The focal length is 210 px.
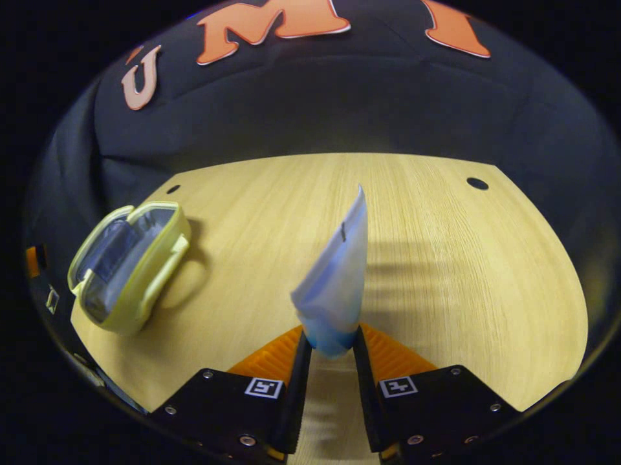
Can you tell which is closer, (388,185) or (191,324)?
(191,324)

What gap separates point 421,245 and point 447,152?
362 millimetres

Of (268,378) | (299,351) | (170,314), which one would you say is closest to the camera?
(268,378)

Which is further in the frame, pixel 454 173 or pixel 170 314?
pixel 454 173

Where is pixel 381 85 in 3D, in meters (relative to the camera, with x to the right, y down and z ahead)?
(0.141, -0.357, 0.316)

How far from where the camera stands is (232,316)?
0.220 meters

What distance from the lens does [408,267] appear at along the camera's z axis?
230mm

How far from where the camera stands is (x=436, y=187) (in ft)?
1.120

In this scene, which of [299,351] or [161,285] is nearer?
[299,351]

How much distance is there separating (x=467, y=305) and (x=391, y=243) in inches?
5.42

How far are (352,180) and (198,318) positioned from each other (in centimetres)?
37.9

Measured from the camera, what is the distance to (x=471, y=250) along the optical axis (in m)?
0.223

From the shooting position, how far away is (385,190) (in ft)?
1.167

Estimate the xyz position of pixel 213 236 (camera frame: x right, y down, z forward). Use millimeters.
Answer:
(-172, 7, 343)

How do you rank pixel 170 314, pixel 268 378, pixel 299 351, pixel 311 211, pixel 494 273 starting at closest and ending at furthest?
pixel 268 378
pixel 299 351
pixel 494 273
pixel 170 314
pixel 311 211

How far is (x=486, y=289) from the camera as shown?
0.579ft

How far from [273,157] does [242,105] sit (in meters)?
0.203

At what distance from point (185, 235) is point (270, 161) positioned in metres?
0.348

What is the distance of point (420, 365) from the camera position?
0.072 m

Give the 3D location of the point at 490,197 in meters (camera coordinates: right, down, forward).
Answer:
(0.358, -0.086, 0.297)

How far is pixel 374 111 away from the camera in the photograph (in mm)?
379

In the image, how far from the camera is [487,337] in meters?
0.133

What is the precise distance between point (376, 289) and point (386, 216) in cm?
14.0
